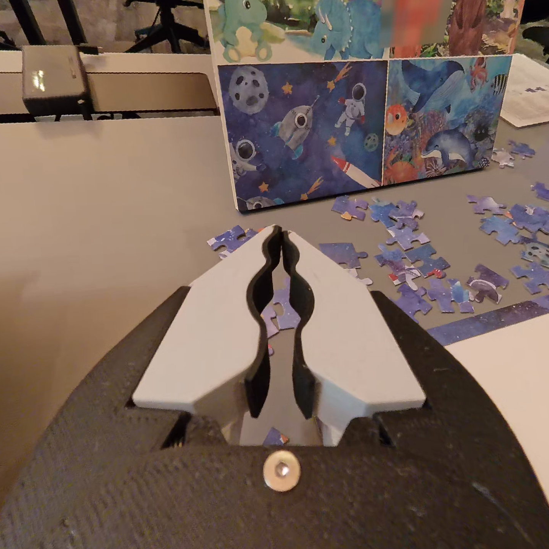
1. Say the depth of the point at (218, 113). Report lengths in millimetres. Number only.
385
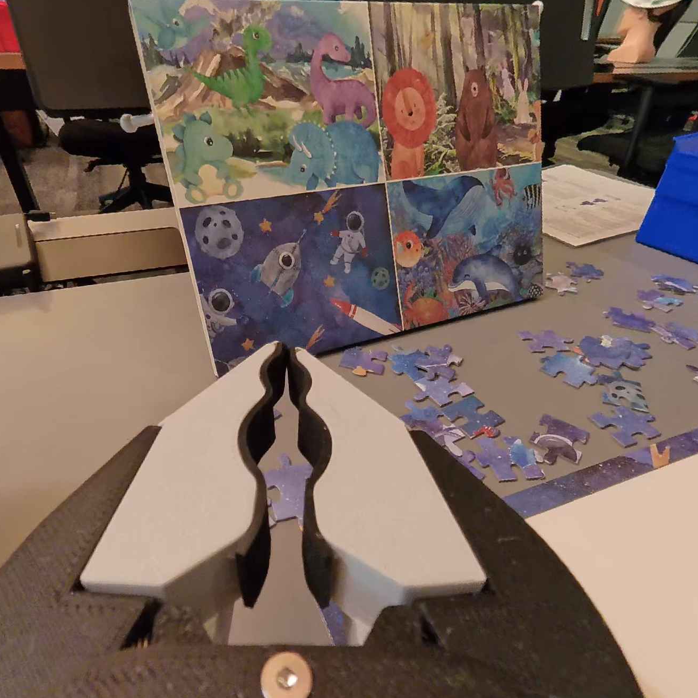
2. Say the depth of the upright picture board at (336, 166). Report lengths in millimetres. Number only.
310
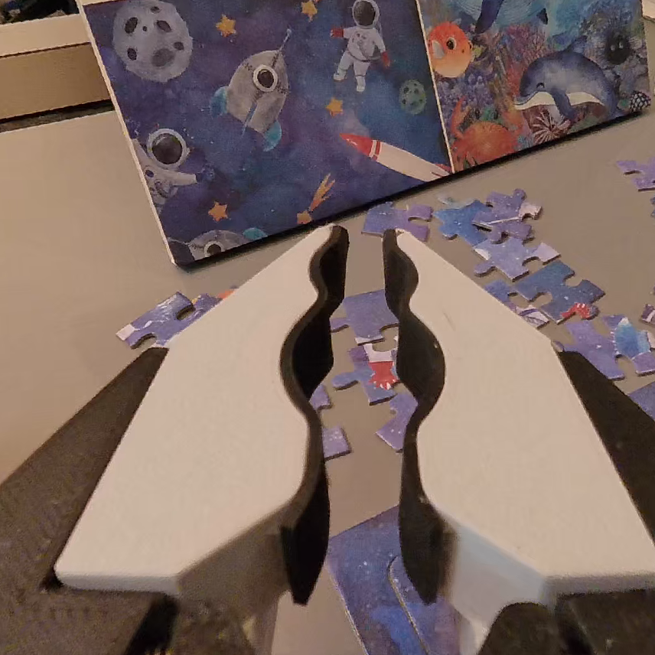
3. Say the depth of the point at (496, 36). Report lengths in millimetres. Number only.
312
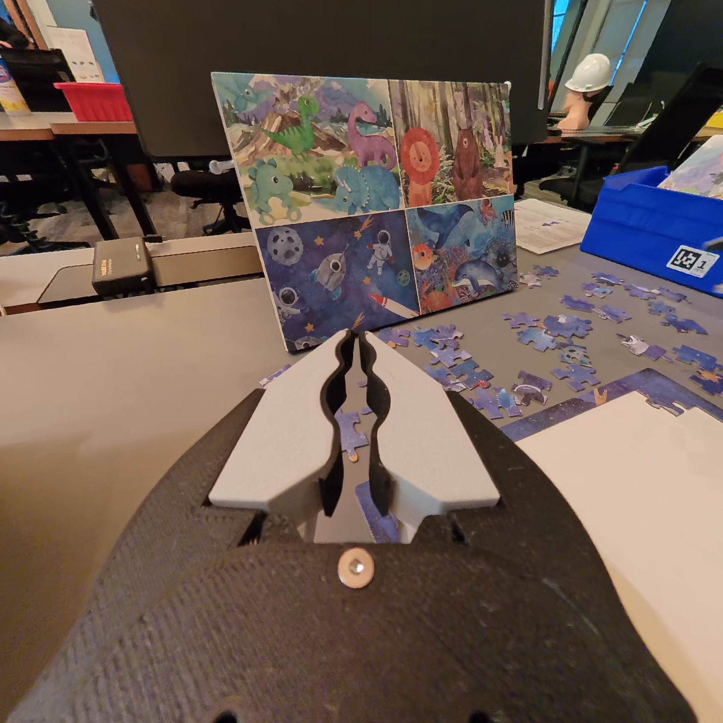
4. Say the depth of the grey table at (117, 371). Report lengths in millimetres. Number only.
266
